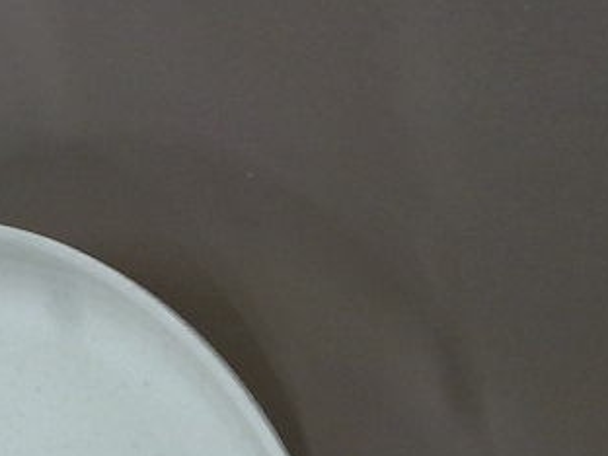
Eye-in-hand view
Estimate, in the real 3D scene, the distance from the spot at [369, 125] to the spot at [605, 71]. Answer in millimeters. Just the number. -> 52
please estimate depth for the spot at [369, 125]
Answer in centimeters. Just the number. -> 21.2
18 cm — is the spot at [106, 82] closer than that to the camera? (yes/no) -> no
